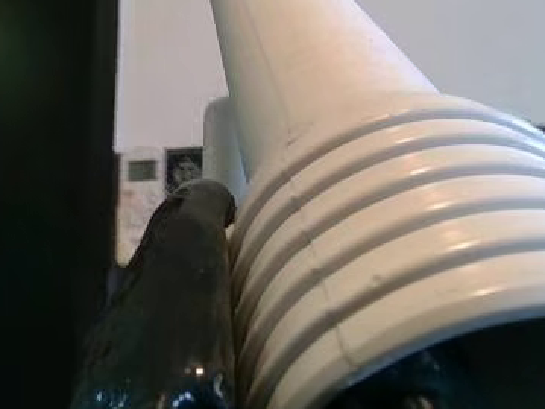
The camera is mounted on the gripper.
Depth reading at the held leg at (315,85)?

8.8 cm

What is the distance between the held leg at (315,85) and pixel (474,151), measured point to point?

2.9 cm

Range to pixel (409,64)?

9.5 cm

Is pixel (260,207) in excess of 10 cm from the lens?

no

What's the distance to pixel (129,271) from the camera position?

6.7 cm

